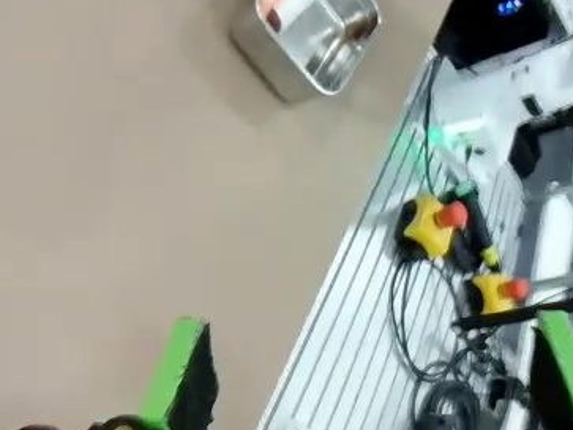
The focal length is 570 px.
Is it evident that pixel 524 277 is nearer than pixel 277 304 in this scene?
No

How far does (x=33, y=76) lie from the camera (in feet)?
1.31

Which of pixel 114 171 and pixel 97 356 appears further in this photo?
pixel 114 171

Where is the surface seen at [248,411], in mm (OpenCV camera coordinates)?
(-35, 168, 474)

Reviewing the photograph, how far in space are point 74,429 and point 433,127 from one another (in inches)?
33.20

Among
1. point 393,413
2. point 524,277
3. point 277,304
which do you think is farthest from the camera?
point 524,277

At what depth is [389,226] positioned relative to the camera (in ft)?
2.94

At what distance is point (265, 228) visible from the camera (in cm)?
52.9

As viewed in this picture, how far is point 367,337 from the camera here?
2.650ft

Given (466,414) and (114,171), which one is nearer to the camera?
(114,171)

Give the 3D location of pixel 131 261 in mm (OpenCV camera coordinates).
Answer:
(-119, 36, 430)

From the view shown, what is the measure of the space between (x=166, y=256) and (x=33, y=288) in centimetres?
11.4

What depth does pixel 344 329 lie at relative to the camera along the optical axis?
781 millimetres

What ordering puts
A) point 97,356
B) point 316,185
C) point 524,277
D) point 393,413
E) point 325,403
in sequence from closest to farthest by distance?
point 97,356 → point 316,185 → point 325,403 → point 393,413 → point 524,277

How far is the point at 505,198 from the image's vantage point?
1206 mm

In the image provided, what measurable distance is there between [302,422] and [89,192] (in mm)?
422

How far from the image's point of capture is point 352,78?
66.3 cm

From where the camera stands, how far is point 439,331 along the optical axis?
3.056 ft

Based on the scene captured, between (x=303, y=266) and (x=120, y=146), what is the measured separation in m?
0.21

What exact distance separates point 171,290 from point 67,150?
0.440ft

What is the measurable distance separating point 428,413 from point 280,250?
47.3 cm

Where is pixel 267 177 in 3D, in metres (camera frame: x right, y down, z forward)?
(-0.018, -0.035, 0.543)

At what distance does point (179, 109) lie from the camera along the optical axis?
488 millimetres
